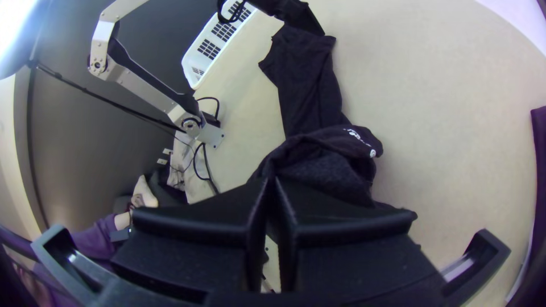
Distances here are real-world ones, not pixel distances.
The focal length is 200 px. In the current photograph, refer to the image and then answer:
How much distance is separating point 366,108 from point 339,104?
48 millimetres

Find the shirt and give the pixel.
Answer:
[324, 158]

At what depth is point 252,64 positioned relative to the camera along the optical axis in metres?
0.528

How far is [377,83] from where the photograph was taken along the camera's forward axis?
0.977ft

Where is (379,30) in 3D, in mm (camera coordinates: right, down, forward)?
(216, -202, 317)

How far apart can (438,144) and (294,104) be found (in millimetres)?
265

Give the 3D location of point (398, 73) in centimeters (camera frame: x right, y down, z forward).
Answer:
(21.6, -9.8, 27.6)

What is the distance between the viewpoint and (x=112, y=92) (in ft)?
3.838

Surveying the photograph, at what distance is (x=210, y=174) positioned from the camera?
1.632 feet

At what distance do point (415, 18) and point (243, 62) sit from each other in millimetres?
477

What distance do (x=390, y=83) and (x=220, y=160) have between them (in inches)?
16.65

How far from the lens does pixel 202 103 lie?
64.1 centimetres

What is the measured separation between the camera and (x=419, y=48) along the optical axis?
10.14 inches

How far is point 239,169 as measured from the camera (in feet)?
1.428

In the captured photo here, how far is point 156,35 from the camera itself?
3.758 ft

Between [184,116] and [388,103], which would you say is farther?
[184,116]

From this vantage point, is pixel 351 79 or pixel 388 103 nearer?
pixel 388 103

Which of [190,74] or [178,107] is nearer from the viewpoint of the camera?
[178,107]
